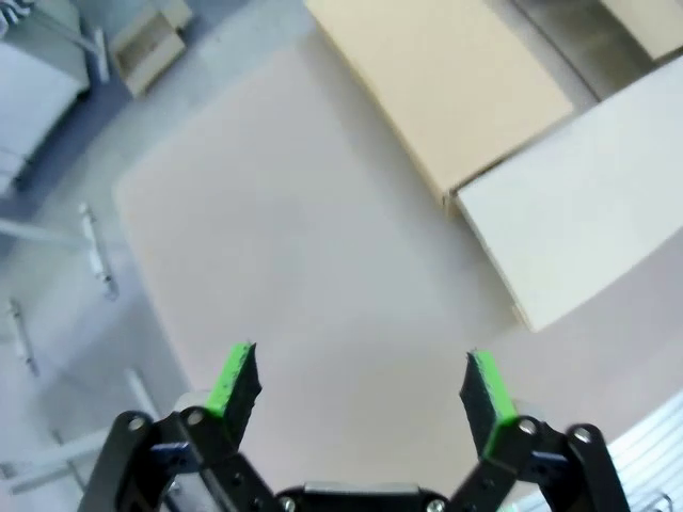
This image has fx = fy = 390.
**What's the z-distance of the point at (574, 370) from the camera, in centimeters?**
Seen from the camera, the point at (574, 370) lies at a depth of 33.8 centimeters.

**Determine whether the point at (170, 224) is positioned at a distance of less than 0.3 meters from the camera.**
No.

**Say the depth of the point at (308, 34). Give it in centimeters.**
The distance between the lens and the point at (308, 34) is 42.9 centimeters.

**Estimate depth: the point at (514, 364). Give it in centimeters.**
The point at (514, 364) lies at roughly 35.5 centimeters from the camera.

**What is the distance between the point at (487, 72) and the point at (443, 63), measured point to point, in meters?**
The 3D distance between the point at (487, 72) and the point at (443, 63) comes to 0.036 meters.

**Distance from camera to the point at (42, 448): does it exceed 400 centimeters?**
No.

